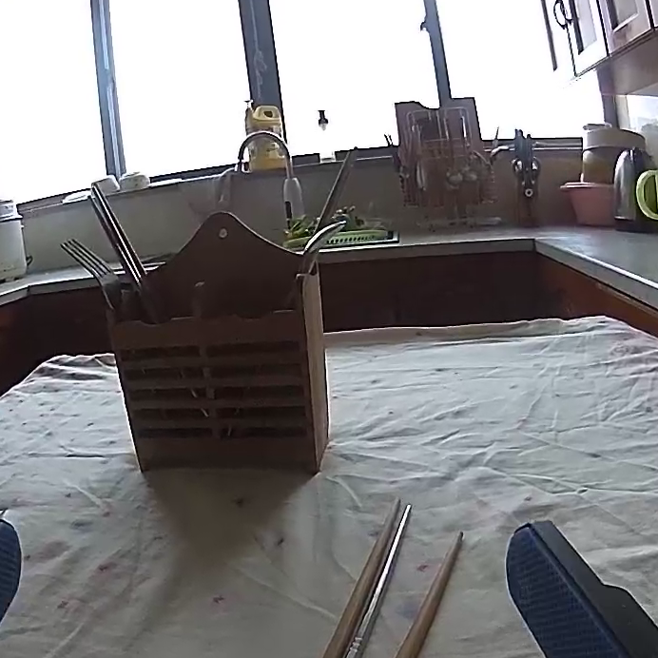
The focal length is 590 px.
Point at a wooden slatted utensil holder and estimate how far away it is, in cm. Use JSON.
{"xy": [223, 383], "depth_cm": 41.7}
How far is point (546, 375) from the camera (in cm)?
53.5
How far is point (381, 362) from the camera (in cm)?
64.9
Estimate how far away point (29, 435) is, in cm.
55.0
